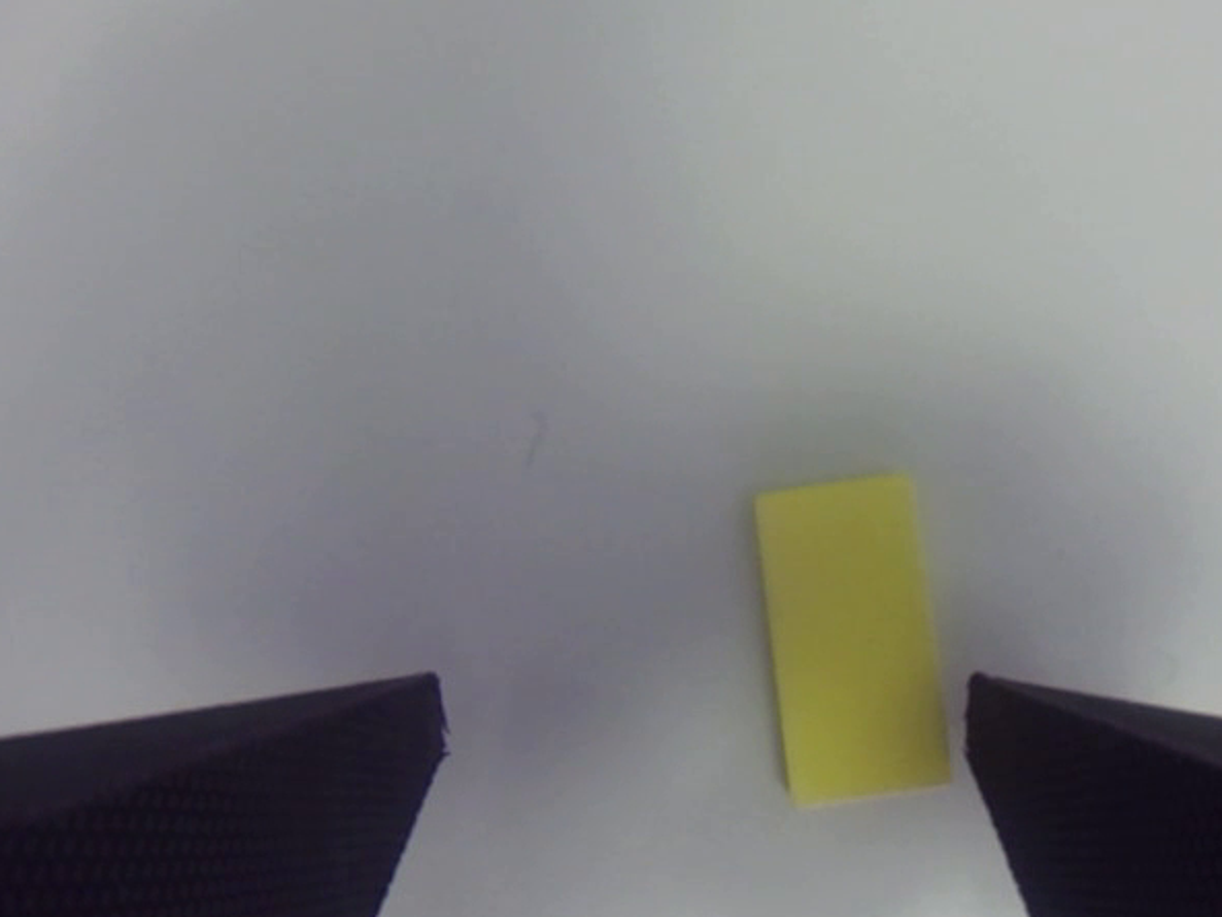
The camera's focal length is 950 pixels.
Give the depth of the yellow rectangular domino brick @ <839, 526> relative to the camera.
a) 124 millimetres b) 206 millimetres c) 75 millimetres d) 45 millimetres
a)
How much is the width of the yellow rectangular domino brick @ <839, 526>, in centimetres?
2.1 centimetres
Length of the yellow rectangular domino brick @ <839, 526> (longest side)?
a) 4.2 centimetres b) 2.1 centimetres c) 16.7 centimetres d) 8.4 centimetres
a)
